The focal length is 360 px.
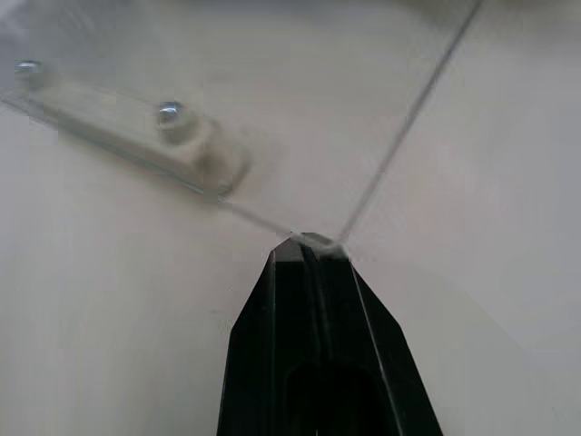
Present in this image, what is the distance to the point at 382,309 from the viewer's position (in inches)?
2.62

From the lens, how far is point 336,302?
0.065m

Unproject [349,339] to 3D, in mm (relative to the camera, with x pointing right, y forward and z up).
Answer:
(11, 59, -20)

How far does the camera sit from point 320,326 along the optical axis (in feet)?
0.199

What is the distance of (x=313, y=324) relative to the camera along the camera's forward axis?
0.200ft

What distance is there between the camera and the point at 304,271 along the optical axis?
7.1 centimetres

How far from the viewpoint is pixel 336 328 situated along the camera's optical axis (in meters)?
0.060

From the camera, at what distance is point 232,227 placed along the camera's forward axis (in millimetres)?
119

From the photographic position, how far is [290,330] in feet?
0.198

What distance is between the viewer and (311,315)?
6.2cm

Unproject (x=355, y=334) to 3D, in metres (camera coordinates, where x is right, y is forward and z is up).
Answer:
(0.012, 0.060, -0.020)
